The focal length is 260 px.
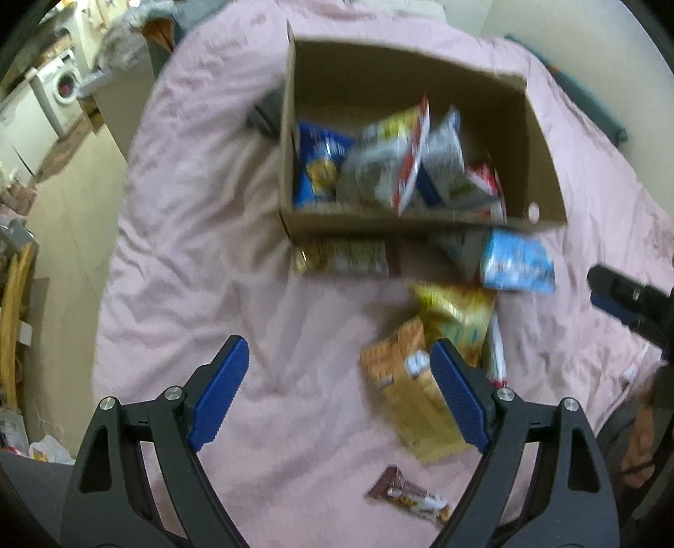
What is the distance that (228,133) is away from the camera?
0.939ft

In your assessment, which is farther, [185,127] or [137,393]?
[185,127]

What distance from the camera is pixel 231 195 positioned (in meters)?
0.252

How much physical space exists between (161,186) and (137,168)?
0.169 feet

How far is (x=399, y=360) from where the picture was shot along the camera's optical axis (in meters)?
0.170

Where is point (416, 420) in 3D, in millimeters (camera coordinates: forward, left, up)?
(160, -57, -109)

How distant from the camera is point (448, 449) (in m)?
0.146

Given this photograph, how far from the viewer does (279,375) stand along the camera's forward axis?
0.185m

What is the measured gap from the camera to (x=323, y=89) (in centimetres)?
24.3

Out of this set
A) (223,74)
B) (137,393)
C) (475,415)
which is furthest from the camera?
(223,74)

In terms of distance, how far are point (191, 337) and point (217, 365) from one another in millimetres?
128

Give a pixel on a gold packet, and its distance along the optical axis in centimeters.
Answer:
[341, 257], 22.5 centimeters

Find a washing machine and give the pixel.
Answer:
[63,88]

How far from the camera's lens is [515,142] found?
243mm

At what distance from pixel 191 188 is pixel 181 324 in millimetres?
155

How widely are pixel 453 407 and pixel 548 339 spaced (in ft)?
0.790

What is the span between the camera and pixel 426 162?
0.204m

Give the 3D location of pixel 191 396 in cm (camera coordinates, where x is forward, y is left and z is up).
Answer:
(6.6, 4.7, -4.0)

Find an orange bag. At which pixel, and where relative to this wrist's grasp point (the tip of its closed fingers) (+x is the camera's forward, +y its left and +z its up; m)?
(413, 396), offset (0.028, -0.052, -0.052)
